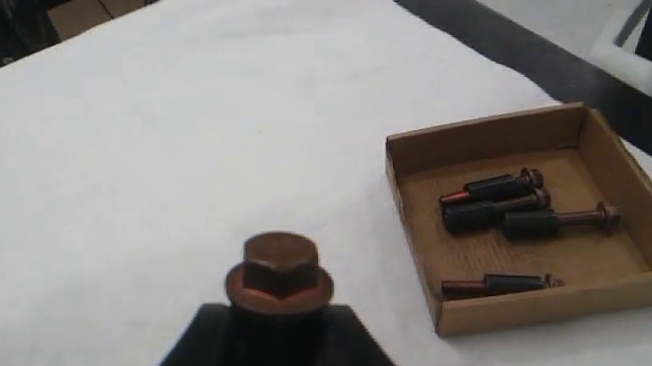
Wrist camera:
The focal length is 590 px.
Hey, in this wrist-cam shot, is the box at (477, 149) down or up from the copper hex-head bolt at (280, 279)? Answer: up
Keeping the box at (477, 149) where it is, which way must the copper hex-head bolt be moved to reach it, right or left? Answer: right
Is the copper hex-head bolt wider than 3.9 centimetres across? Return a boolean. Answer: false
Relative to the box at (477, 149), is the copper hex-head bolt closer to or farther from the camera? Answer: closer
